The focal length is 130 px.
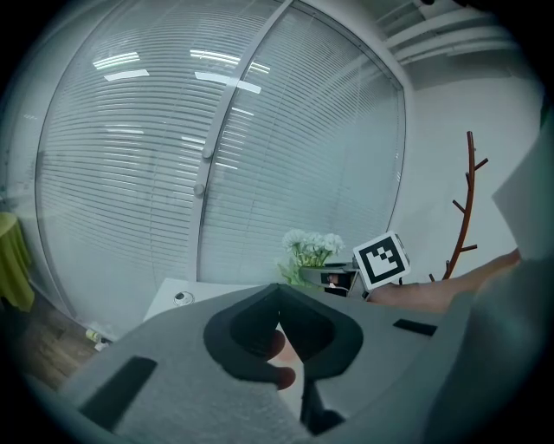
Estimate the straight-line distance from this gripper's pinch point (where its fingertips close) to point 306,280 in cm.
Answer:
15.2

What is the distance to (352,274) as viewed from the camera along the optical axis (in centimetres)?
17.2

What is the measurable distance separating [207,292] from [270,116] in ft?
2.098

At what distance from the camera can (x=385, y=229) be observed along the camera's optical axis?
2.610ft

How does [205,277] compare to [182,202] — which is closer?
[182,202]

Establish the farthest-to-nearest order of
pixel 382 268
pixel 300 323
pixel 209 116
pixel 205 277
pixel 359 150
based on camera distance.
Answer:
pixel 359 150
pixel 205 277
pixel 209 116
pixel 382 268
pixel 300 323

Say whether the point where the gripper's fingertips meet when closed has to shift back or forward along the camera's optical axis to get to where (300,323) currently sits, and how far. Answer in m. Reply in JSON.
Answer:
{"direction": "back", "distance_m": 0.035}

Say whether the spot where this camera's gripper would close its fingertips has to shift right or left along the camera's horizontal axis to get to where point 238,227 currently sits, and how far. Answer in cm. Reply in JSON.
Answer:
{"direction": "left", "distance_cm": 14.2}

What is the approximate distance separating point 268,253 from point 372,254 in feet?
1.299

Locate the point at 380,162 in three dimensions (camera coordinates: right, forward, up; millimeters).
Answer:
(599, 608, 338)

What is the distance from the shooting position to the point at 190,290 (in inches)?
14.46

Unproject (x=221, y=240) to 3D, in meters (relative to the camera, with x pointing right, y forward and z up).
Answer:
(-0.194, 0.429, -0.069)

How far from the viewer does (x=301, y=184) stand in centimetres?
47.7

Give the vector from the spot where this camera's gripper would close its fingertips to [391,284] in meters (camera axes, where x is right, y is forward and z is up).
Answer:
(0.167, 0.040, -0.045)

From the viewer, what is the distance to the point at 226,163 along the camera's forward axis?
37.2 centimetres

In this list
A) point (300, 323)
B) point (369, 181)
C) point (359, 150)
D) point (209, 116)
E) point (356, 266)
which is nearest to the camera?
point (300, 323)

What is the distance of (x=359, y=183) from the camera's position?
1.909 feet

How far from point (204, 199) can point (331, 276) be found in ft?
1.306

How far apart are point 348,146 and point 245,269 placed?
0.692 metres

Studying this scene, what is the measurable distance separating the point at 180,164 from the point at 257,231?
0.335m

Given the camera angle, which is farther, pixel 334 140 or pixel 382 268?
pixel 334 140

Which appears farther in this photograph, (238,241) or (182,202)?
(238,241)

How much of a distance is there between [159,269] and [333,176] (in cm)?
78.2

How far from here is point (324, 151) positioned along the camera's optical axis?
0.472 metres

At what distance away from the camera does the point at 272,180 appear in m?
0.437

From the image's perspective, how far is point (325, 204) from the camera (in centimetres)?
53.7

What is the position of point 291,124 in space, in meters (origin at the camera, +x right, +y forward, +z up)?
(0.050, 0.403, 0.342)
